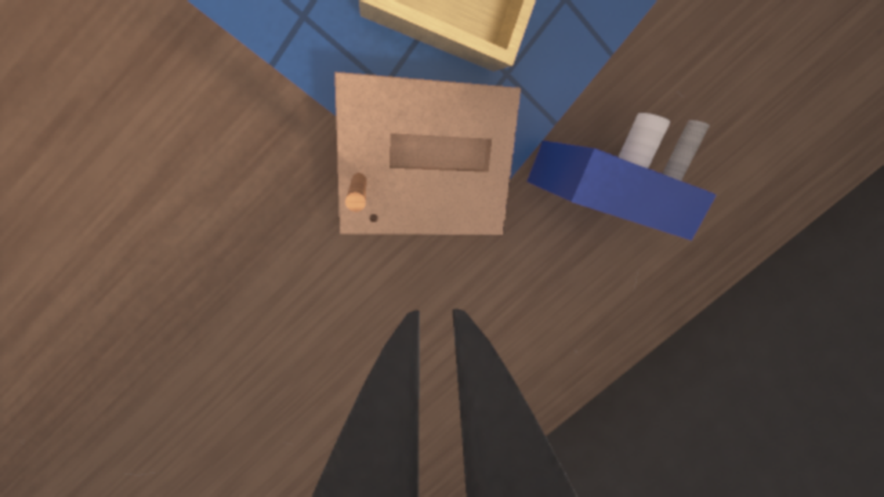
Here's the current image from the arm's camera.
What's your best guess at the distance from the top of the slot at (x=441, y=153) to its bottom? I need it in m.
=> 0.01 m
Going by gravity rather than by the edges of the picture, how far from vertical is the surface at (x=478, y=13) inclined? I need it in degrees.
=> 90 deg
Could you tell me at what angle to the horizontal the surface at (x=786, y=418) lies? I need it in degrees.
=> 90 deg
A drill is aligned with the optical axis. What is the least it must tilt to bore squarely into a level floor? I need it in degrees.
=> 23 deg
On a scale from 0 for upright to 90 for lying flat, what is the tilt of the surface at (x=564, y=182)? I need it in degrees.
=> 0 deg
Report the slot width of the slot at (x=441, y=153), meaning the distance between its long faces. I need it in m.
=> 0.02 m
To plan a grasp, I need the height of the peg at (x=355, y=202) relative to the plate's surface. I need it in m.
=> 0.05 m
